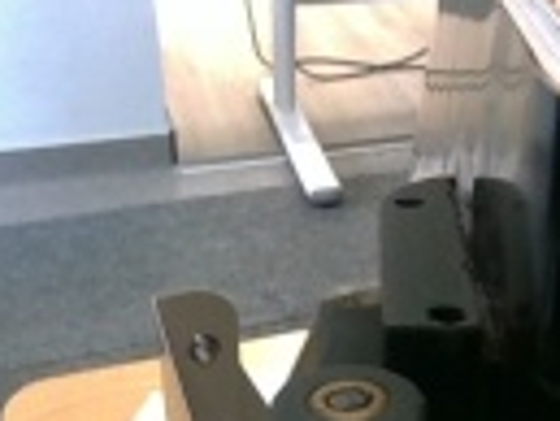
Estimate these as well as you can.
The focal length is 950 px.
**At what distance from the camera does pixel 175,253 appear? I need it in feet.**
~5.6 feet

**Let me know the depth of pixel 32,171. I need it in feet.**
~6.2 feet

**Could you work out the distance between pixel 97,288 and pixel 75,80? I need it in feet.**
~1.4 feet

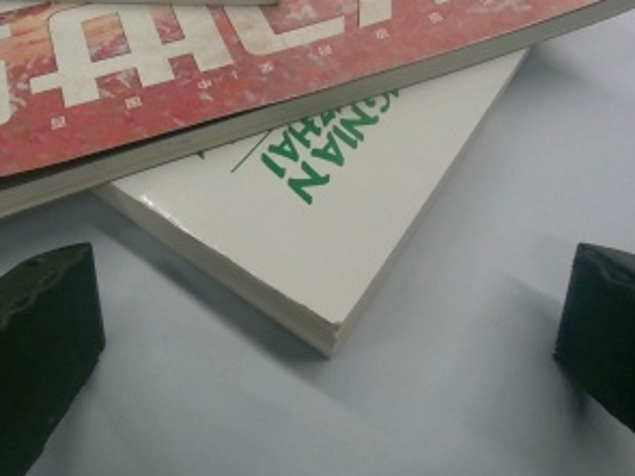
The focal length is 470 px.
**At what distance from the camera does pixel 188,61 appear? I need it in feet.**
~0.3 feet

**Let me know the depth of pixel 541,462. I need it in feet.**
~0.3 feet

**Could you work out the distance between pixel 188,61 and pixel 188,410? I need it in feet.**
~0.2 feet

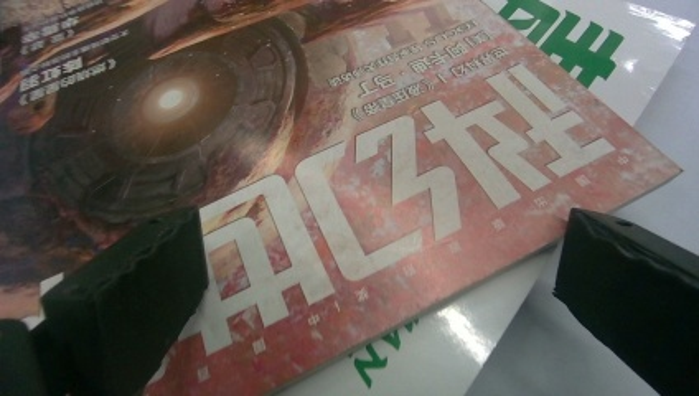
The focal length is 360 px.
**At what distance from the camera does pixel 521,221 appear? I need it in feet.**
~0.3 feet

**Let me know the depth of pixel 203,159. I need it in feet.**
~0.3 feet

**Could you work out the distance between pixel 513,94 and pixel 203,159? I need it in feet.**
~0.3 feet

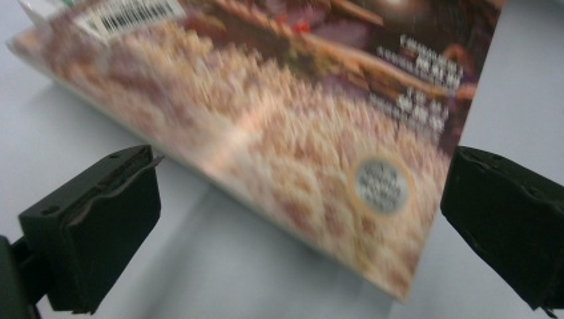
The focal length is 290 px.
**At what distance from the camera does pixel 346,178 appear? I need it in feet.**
~0.4 feet

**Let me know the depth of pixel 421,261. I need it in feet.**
~0.4 feet

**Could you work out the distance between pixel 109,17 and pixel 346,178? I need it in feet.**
~0.4 feet

